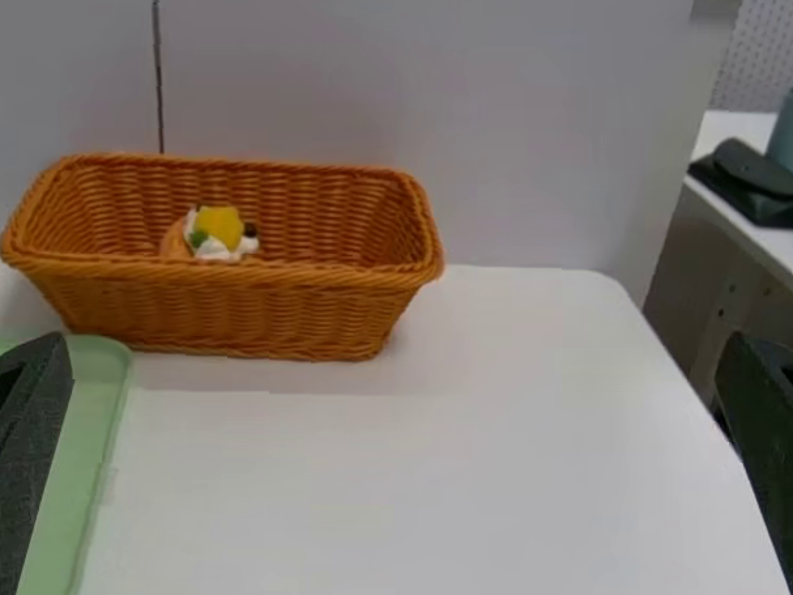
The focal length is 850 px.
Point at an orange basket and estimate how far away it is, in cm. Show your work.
Location: (302, 302)
Edges: (0, 244), (442, 270)
Size in the image = √((442 − 0)² + (270 − 244)²) = 443 px
Physical size ≈ 28.3 cm
Depth = focal length × physical size ÷ size in the image = 850 × 28.3 ÷ 443 = 54.3 cm
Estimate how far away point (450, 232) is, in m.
0.738
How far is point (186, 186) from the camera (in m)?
0.684
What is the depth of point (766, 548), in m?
0.486
